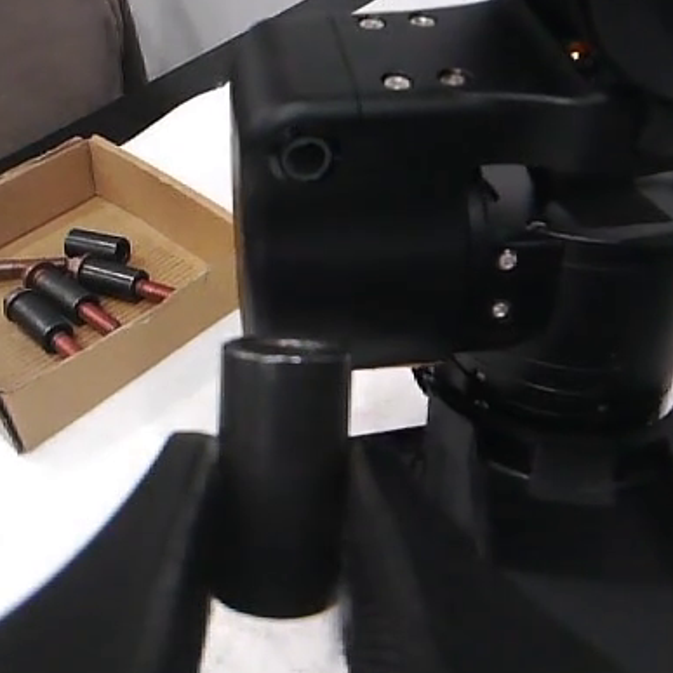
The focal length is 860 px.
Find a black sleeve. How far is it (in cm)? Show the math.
Location: (277, 475)
Edges: (267, 616), (291, 340)
Size in pixels = √((291 − 267)² + (616 − 340)²) = 277 px
Real size ≈ 3.4 cm
Depth = focal length × real size ÷ size in pixels = 860 × 3.4 ÷ 277 = 10.6 cm
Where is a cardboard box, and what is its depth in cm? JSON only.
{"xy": [44, 399], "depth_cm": 37.5}
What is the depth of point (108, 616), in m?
0.07
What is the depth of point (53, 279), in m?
0.45
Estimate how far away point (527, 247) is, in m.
0.16
